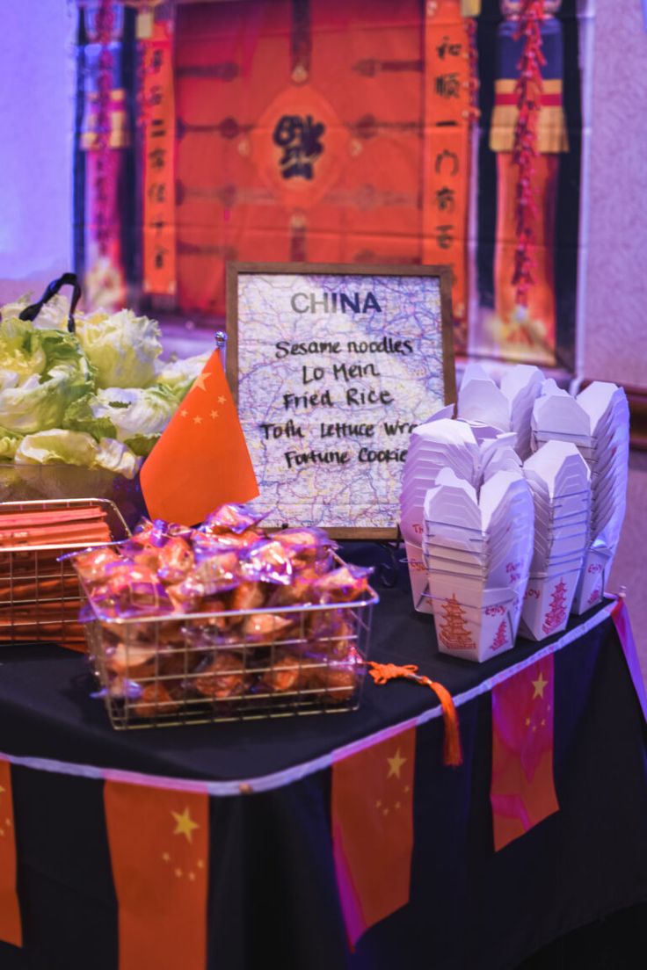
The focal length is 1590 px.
depth reading for the orange tassel at (x=442, y=697) ... 5 ft
the orange tassel at (x=442, y=697) distance from the wooden picture frame at (x=336, y=370) ... 2 ft
the copper wire basket at (x=230, y=662) z distance from camera ... 4 ft
lens-to-wooden picture frame distance ... 6 ft
pixel (x=568, y=547) depth estimate ... 5 ft
which farther pixel (x=21, y=384) vs pixel (x=135, y=831) ... pixel (x=21, y=384)
pixel (x=476, y=809) z distance from camera ... 5 ft
